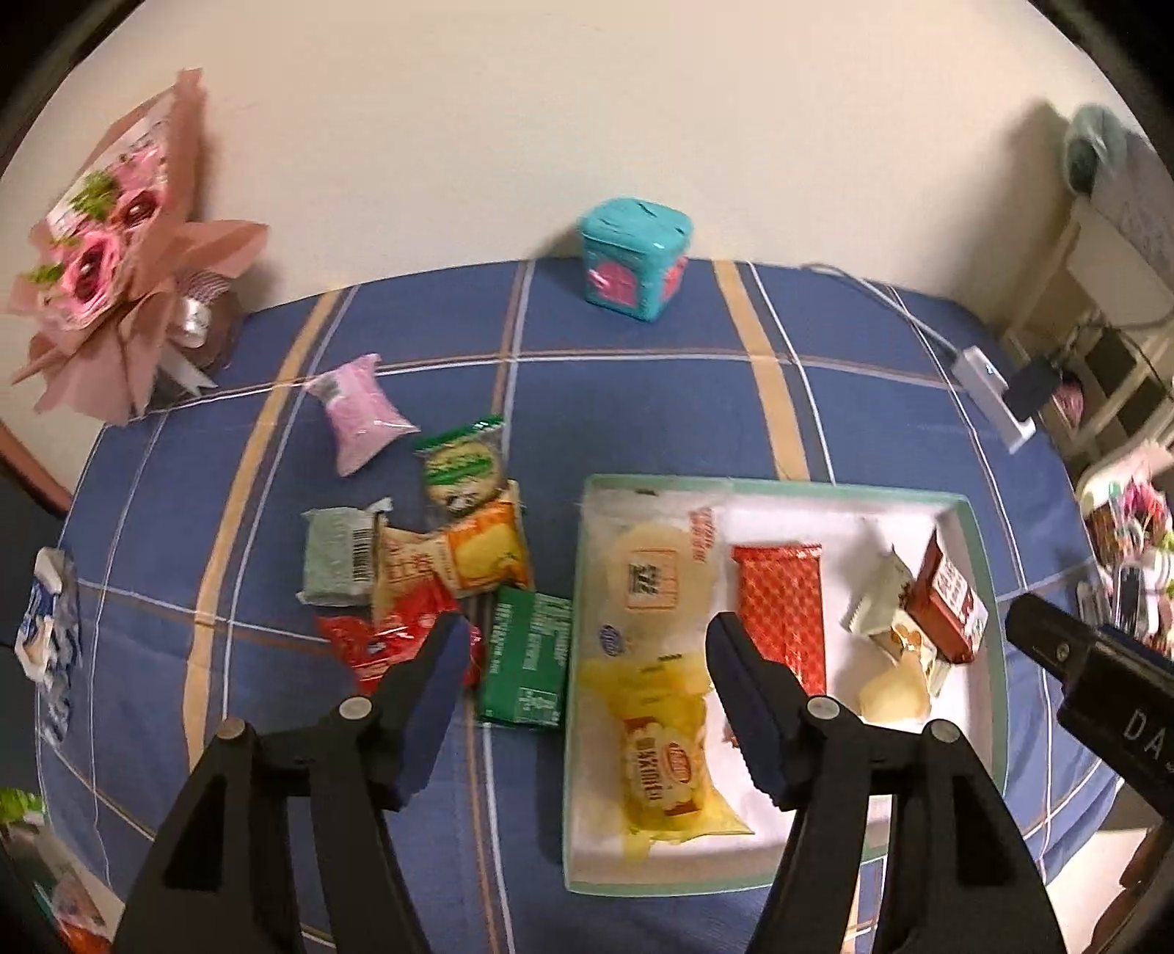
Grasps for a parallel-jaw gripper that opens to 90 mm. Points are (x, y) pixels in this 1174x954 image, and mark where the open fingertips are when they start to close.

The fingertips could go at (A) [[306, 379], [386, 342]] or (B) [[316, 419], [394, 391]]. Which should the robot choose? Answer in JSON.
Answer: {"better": "B", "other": "misses"}

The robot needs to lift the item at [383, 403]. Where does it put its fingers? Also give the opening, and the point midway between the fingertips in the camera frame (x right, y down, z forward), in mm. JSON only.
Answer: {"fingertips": [[326, 432], [395, 390]], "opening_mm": 66, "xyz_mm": [-176, -73, 319]}

